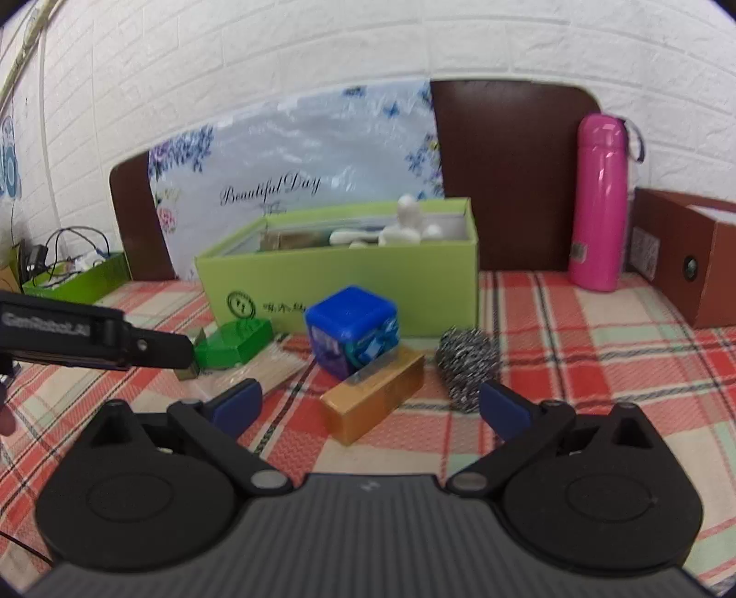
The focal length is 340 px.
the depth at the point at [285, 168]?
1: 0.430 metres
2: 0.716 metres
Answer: 1: 0.430 metres
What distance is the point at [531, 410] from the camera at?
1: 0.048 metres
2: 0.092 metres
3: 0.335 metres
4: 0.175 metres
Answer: 2: 0.092 metres
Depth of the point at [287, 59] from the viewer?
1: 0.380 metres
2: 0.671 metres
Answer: 1: 0.380 metres
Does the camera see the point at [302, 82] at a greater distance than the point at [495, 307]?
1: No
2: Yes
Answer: 2: Yes
